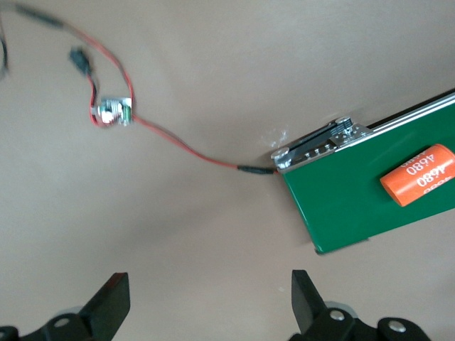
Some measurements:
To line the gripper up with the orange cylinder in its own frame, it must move 52 mm up.
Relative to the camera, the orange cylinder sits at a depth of 350 mm.
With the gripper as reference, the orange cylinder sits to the right.
